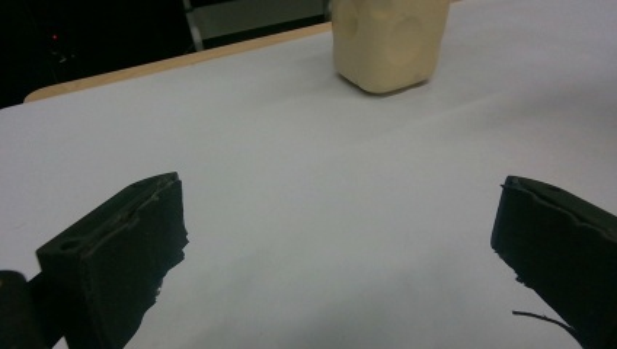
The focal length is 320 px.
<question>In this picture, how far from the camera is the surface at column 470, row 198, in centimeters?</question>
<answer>19.6 centimeters</answer>
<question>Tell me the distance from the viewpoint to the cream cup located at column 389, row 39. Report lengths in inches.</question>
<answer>10.1 inches</answer>
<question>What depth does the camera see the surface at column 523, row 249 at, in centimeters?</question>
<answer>8.0 centimeters</answer>
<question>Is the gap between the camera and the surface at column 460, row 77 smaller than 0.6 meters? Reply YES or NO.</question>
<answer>YES</answer>
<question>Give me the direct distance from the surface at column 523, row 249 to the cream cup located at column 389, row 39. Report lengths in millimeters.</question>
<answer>218 millimeters</answer>
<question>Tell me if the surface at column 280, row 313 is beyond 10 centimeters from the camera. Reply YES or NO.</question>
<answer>YES</answer>
